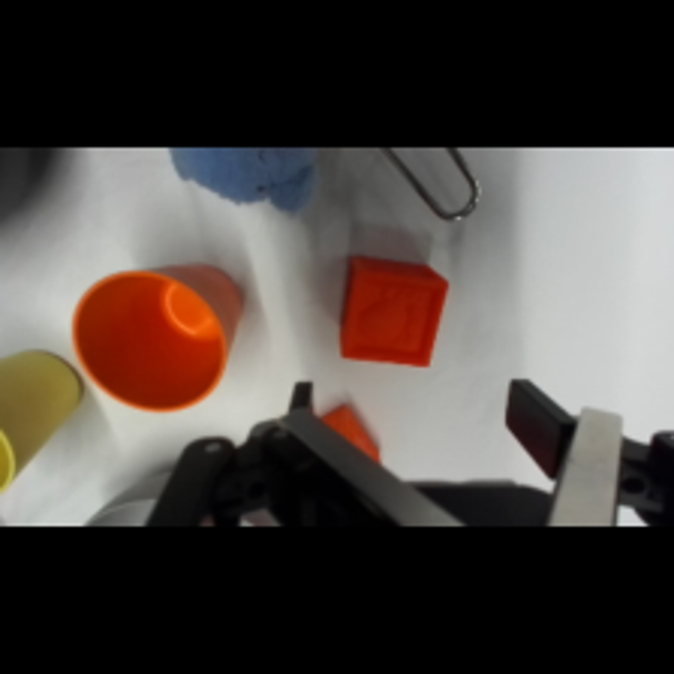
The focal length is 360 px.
### What distance separates the yellow cup at pixel (31, 401) from the camera? Tell me briefly.
Looks like 23.0 cm.

### Quick check: width of the orange cup at pixel (151, 338)? Tell me briefly.
About 8.6 cm across.

### What distance is there between the orange cup at pixel (151, 338) and the red cube at pixel (395, 311)? Tell me briefly.
My estimate is 15.8 cm.

